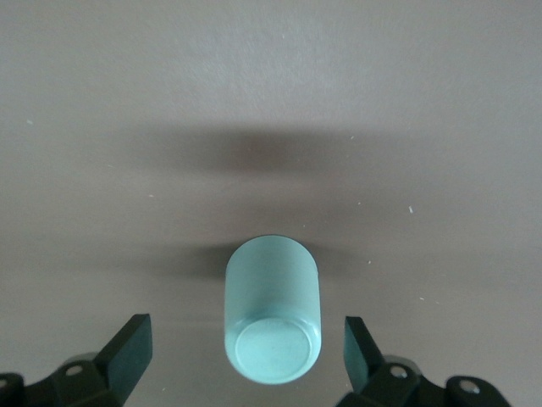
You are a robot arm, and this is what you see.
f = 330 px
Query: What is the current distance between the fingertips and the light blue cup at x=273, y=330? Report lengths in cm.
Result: approximately 1.7 cm
